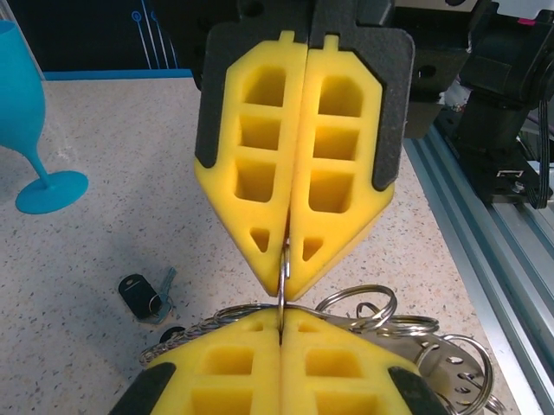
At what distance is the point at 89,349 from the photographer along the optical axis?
24.1cm

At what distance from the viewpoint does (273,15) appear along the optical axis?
0.282 feet

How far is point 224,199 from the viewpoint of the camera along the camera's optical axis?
0.277 ft

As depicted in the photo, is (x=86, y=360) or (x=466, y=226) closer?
(x=86, y=360)

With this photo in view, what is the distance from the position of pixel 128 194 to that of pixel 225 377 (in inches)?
13.79

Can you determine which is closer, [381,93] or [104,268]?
[381,93]

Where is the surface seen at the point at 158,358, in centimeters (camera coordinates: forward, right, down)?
(6.8, -2.4, 3.1)

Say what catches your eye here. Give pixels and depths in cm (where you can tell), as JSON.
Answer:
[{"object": "blue glass", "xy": [26, 130]}, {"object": "keyring", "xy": [283, 275]}, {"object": "black-tagged key", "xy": [139, 295], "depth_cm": 26.9}]

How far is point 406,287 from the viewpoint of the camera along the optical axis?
27.0cm

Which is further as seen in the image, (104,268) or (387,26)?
(104,268)

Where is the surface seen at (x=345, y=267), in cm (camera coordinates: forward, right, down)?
(28.7, 5.9, 5.1)

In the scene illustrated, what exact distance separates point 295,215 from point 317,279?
0.059 ft

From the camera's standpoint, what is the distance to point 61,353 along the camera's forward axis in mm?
240

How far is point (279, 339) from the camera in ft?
0.245

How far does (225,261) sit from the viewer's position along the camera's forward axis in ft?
0.976

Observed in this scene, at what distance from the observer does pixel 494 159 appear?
374 millimetres

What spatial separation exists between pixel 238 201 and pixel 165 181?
325mm

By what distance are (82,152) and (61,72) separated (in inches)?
14.62
